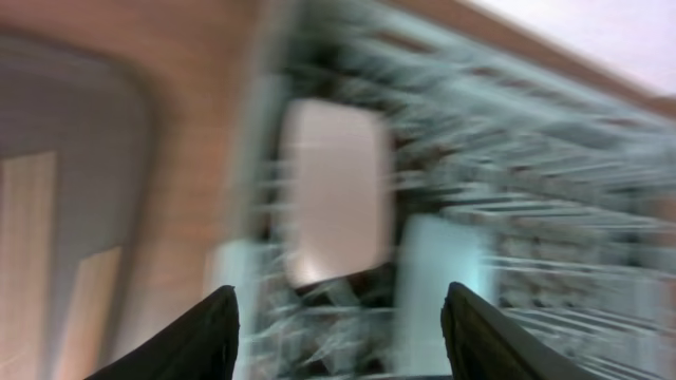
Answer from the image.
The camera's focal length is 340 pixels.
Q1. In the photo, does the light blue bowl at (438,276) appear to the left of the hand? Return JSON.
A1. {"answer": false}

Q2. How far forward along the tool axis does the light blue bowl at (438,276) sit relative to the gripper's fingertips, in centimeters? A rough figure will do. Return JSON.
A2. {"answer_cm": 11}

